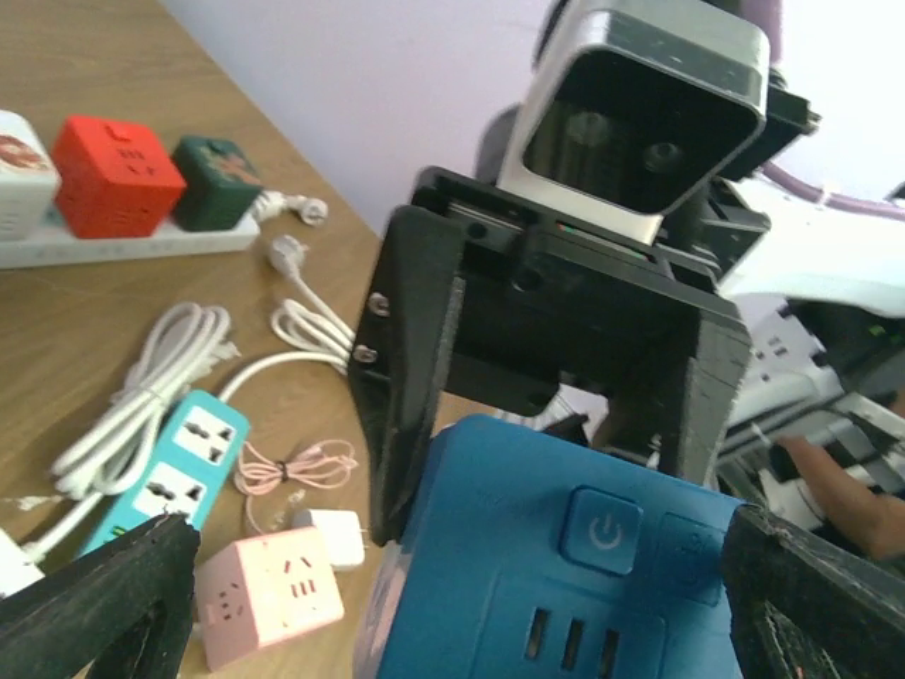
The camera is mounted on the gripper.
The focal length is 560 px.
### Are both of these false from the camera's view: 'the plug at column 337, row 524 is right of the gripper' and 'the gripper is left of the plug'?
Yes

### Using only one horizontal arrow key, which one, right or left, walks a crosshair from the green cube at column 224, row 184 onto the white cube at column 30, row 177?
Left

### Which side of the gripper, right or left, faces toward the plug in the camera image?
Left

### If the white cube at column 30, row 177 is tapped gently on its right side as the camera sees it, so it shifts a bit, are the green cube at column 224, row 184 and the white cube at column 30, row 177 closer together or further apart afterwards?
Further apart

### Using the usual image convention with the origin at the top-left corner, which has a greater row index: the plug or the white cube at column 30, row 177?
The plug

